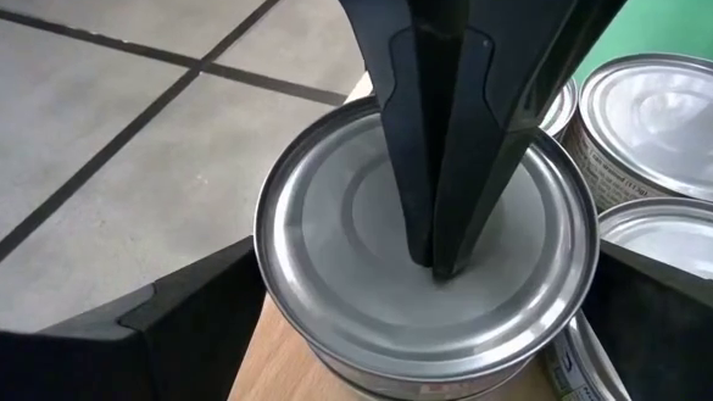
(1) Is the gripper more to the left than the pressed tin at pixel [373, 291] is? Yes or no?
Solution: no
